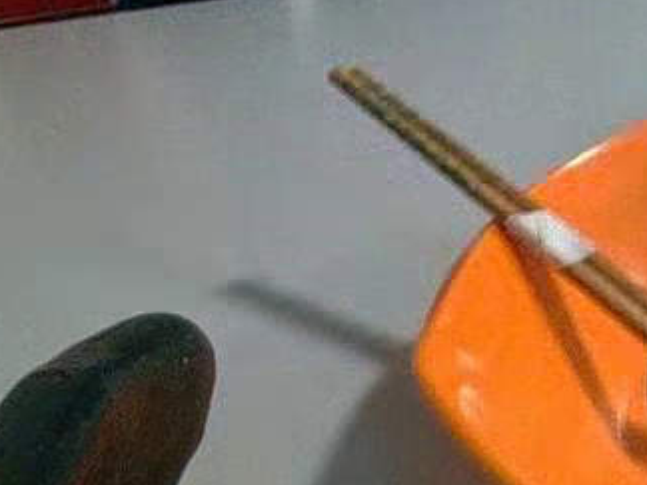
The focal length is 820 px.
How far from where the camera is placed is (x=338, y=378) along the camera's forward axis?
0.286m

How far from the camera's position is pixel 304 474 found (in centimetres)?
25.1

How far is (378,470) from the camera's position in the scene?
246 millimetres

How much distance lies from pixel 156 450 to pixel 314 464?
17.2cm

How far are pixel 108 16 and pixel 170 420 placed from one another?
0.753 m

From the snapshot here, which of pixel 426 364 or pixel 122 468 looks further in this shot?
pixel 426 364

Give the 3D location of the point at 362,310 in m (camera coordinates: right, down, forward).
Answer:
(0.016, 0.027, 0.317)

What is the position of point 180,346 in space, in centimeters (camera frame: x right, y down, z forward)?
(-1.7, 1.3, 9.9)

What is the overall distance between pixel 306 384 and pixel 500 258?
8.8cm

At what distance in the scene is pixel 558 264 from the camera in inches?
9.13

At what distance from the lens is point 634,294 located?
223 millimetres

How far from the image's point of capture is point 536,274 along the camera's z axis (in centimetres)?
24.3

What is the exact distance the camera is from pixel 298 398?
28.1 centimetres

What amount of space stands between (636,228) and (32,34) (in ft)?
2.157

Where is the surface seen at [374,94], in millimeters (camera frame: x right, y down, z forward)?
(17, -49, 275)

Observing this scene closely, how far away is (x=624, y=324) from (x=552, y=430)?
0.037 m

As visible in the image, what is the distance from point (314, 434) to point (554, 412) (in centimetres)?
8.2

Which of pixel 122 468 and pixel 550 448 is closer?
pixel 122 468

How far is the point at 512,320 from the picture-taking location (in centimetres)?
22.8

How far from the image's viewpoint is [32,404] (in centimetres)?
7.4
